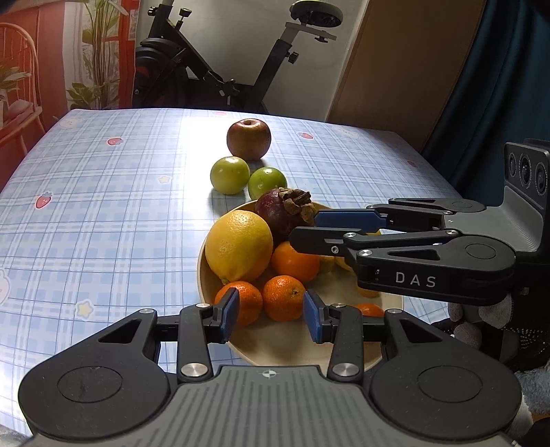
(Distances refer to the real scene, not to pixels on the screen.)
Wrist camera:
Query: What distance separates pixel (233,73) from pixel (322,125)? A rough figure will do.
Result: About 943 millimeters.
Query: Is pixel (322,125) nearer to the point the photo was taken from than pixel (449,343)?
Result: no
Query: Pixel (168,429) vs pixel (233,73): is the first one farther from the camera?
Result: no
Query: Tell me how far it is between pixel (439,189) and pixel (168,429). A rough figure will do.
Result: My estimate is 602 millimeters.
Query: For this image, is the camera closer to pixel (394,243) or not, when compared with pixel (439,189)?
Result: yes
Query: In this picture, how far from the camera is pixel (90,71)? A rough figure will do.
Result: The depth is 637 millimeters.
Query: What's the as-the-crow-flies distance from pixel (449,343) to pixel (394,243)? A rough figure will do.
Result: That's roughly 75 millimeters.
